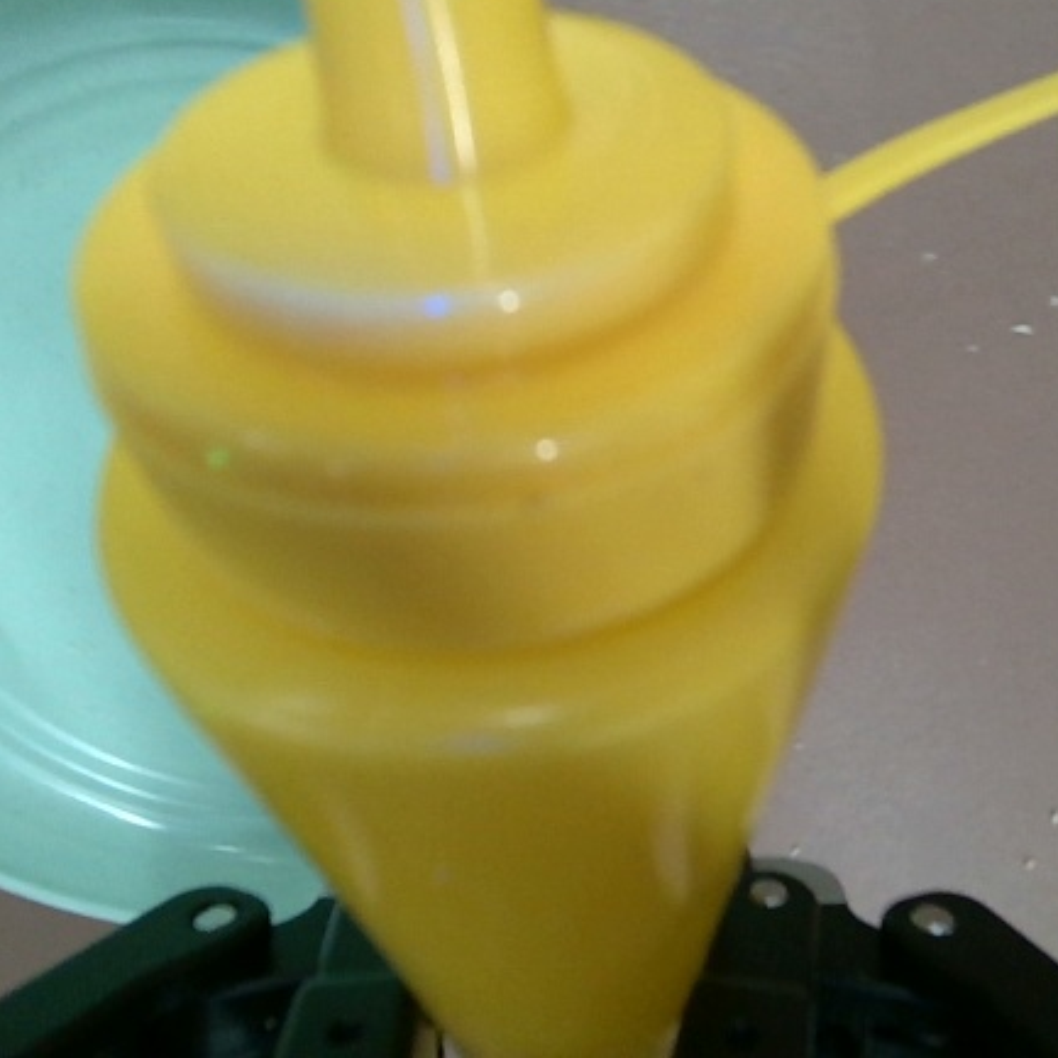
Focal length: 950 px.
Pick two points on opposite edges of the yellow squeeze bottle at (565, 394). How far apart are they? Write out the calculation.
Physical size ≈ 17.2 cm
Endpoints: (146, 158), (855, 557)
Size in pixels = √((855 − 146)² + (557 − 158)²) = 814 px
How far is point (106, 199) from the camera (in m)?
0.18
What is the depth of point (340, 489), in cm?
13.8
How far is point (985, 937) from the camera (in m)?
0.11
